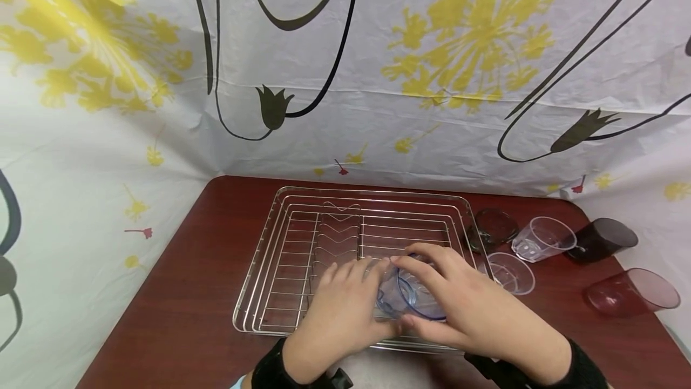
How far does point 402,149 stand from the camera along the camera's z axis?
0.566m

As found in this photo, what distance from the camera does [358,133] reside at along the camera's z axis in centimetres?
53.6

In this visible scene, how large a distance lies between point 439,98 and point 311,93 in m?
0.234

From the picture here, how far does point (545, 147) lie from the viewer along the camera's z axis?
1.706ft

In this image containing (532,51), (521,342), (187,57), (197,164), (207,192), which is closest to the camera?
(521,342)

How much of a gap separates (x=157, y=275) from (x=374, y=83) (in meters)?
0.595

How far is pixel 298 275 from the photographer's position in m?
0.525

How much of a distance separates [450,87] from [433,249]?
1.086ft

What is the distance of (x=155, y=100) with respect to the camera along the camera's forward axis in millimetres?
442

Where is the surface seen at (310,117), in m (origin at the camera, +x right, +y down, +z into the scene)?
(-0.066, -0.175, 0.518)

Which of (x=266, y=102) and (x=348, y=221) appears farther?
(x=348, y=221)

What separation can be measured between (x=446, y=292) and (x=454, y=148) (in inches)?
15.54

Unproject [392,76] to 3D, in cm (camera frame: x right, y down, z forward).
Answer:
(8.5, -22.6, 43.5)

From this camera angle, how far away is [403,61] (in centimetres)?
41.4

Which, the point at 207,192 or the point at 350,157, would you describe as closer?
the point at 350,157

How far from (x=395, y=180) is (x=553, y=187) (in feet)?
1.321

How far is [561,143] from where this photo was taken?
1.670 feet

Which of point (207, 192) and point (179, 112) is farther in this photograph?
point (207, 192)

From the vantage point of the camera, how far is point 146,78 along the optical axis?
0.427 m

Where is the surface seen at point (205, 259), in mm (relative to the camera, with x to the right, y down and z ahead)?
(-301, 158, 555)

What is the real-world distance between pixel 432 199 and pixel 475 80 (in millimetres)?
258

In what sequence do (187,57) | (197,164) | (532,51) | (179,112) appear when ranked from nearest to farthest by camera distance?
1. (532,51)
2. (187,57)
3. (179,112)
4. (197,164)

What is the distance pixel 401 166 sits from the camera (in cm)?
60.9
